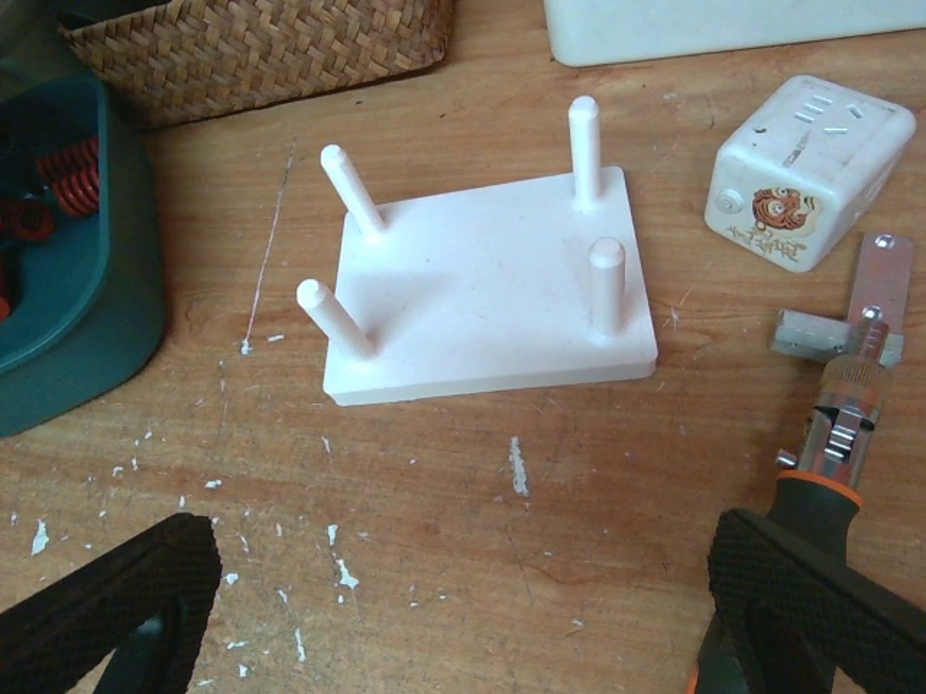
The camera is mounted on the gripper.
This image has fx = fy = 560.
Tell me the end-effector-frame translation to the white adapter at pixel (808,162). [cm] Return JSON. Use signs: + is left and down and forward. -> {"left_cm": -13.8, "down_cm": -3.7, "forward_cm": 16.7}
